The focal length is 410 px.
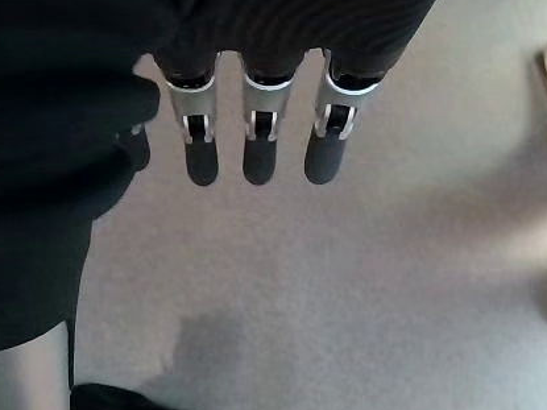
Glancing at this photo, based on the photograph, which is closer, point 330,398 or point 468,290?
point 330,398

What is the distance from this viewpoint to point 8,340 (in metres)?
0.072

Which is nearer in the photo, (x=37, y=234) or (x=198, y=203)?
(x=37, y=234)

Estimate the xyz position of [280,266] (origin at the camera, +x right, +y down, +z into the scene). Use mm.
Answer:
(10, 94, 627)

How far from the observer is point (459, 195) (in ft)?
2.490

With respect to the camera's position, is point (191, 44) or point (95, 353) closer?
point (191, 44)

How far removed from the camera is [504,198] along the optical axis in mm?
782

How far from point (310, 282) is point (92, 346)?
326mm

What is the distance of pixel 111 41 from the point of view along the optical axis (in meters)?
0.064

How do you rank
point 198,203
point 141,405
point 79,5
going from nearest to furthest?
point 79,5 < point 141,405 < point 198,203

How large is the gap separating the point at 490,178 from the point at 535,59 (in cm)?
29.9

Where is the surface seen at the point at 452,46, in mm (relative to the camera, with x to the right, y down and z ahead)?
(326, -286, 887)

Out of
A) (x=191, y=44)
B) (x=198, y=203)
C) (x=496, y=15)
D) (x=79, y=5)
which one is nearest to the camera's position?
(x=79, y=5)

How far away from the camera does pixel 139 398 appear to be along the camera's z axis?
50.0cm

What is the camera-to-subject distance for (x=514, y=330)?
692 millimetres

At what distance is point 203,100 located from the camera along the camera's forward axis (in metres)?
0.157

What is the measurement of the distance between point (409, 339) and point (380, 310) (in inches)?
2.36

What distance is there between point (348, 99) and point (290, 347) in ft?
1.637

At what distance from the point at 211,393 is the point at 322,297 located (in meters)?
0.216

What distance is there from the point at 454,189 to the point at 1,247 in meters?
0.780

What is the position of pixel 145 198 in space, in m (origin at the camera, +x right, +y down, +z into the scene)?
(-0.191, -0.010, 0.612)

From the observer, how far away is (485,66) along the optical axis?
34.99 inches

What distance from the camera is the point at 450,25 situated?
90.6 cm
